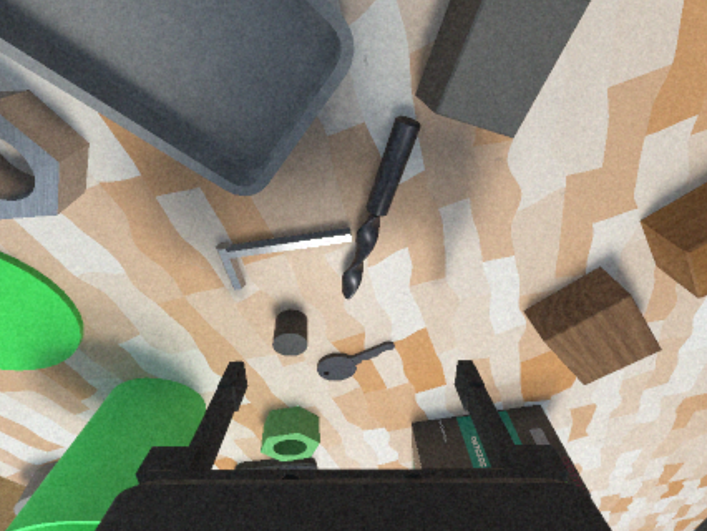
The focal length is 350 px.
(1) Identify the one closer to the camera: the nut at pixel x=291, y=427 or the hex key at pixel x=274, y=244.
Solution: the hex key
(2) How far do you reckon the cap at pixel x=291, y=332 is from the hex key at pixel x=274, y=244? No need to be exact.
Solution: 5 centimeters
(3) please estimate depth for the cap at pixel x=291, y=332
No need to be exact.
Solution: 18 centimeters
